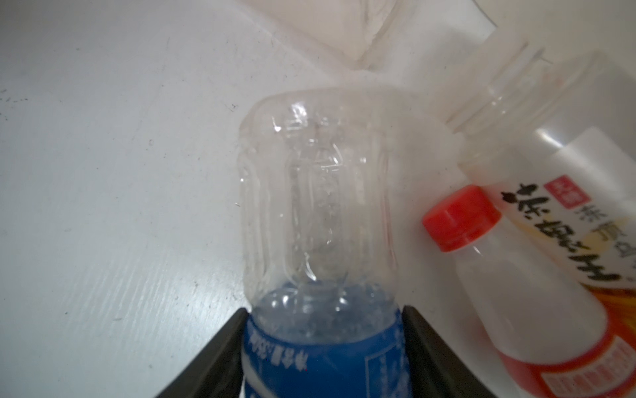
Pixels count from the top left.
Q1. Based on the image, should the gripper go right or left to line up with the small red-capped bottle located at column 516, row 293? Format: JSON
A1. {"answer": "right"}

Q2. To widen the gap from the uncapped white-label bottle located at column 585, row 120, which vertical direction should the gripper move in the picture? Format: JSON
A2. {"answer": "down"}

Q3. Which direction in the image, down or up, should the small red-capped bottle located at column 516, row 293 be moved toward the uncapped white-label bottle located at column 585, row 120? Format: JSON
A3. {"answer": "up"}

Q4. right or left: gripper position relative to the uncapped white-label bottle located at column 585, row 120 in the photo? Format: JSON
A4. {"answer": "left"}

